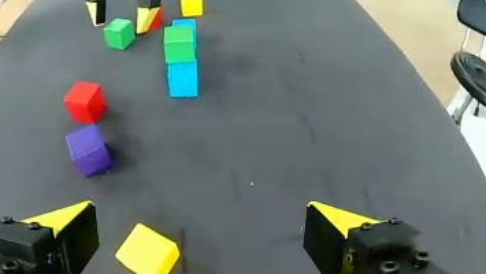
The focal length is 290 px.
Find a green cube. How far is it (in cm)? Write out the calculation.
Location: (180, 47)
Edges: (180, 26), (180, 62)
Size in pixels = 62 − 26 = 36 px
Physical size ≈ 3.8 cm
Depth = focal length × physical size / size in pixels = 290 × 3.8 / 36 = 30.6 cm
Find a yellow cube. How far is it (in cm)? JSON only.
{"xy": [145, 252], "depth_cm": 16.5}
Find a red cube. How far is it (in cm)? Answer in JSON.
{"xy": [85, 100], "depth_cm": 26.4}
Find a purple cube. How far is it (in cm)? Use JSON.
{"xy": [88, 152], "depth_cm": 22.2}
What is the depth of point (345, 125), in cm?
27.8
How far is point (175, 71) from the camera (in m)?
0.296
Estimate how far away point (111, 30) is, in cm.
36.0
